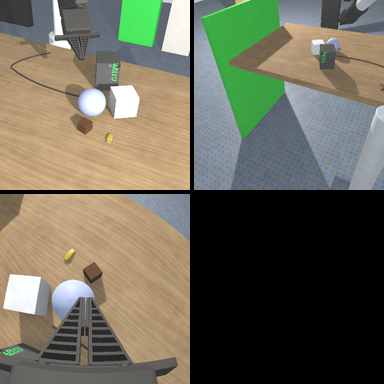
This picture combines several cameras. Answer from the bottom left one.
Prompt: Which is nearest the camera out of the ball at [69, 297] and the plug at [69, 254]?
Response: The closer one is the ball.

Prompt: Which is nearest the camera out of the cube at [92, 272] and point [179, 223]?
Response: The closer one is the cube at [92, 272].

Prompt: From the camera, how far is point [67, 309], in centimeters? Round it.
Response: 18 cm from the camera.

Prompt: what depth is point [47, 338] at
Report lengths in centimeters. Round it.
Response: About 23 cm from the camera.

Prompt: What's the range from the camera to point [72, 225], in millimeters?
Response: 285 mm, roughly.

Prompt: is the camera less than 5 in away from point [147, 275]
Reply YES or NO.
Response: NO

